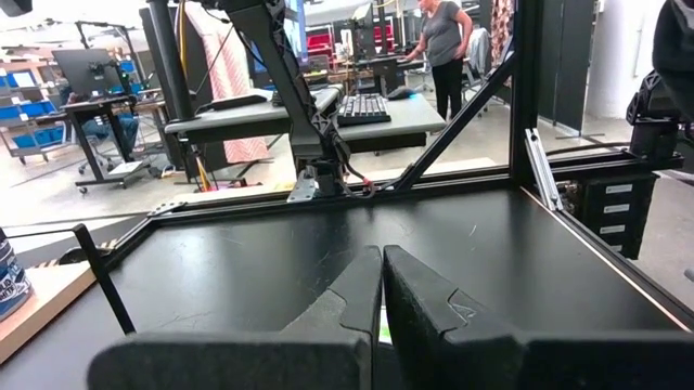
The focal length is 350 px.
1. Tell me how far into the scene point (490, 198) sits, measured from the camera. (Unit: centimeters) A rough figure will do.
61 centimeters
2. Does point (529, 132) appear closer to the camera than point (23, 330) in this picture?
No
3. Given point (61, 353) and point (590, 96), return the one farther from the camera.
Point (590, 96)
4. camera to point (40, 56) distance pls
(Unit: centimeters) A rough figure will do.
416 centimeters
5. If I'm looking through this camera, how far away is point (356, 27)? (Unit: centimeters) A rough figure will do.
330 centimeters
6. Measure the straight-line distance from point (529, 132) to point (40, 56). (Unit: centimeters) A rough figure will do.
559 centimeters
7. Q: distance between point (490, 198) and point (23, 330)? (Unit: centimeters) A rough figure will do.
60 centimeters
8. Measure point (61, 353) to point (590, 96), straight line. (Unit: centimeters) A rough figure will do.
448 centimeters
